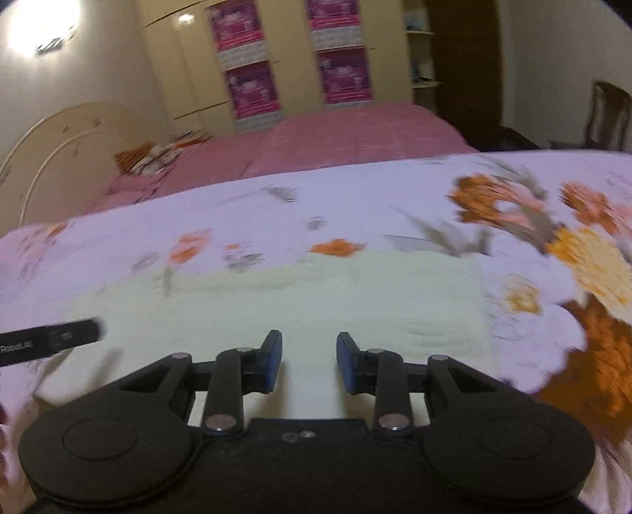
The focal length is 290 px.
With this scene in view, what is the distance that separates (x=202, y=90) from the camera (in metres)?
2.003

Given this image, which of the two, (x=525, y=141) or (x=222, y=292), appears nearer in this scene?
(x=222, y=292)

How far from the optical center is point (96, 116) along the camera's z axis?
1.250 metres

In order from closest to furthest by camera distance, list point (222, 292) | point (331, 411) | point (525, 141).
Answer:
point (331, 411)
point (222, 292)
point (525, 141)

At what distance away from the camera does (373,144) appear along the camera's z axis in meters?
1.136

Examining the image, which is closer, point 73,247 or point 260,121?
point 73,247

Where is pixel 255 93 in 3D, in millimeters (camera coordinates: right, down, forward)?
(-457, -1421, 2050)

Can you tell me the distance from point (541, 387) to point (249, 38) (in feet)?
8.281

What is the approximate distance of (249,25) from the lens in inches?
64.84

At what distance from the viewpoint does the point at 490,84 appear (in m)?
2.193

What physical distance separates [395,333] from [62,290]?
43.4 cm

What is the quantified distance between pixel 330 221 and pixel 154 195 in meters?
1.326

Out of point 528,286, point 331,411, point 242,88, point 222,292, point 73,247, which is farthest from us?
point 242,88

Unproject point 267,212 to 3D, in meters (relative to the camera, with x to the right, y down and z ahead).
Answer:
(-0.053, -0.066, 0.338)

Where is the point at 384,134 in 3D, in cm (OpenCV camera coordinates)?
(33.2, -61.7, 122.3)

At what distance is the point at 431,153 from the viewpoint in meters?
0.999

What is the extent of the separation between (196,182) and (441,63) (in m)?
2.516

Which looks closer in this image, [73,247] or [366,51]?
[73,247]

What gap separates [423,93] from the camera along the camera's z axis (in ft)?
7.432

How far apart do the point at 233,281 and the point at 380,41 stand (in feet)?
7.816

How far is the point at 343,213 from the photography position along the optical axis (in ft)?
1.018

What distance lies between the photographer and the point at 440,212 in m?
0.284

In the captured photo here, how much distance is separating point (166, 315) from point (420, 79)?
2878mm
